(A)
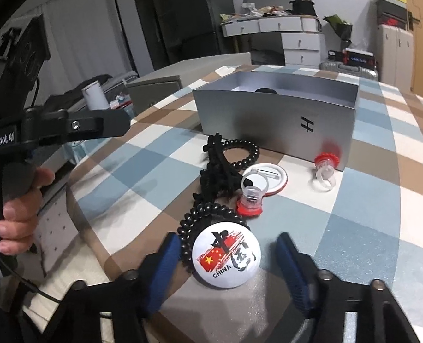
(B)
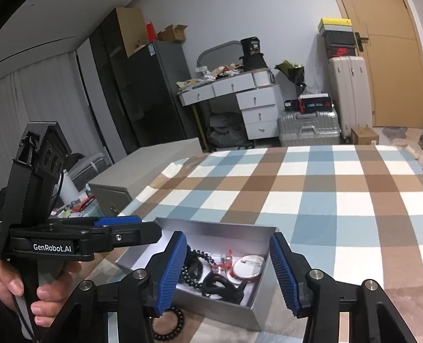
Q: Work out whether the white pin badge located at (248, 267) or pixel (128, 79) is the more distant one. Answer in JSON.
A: {"value": "pixel (128, 79)"}
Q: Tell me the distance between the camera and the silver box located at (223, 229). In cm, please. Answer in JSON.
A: {"value_cm": 22.3}
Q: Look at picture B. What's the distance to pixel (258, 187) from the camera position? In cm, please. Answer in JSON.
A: {"value_cm": 38.8}
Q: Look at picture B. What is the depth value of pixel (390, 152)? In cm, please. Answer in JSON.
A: {"value_cm": 32.6}
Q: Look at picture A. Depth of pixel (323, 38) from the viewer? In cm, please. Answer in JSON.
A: {"value_cm": 128.0}
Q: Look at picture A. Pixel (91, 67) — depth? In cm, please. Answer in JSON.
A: {"value_cm": 246.3}
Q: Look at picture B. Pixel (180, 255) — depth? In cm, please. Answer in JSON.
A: {"value_cm": 10.4}
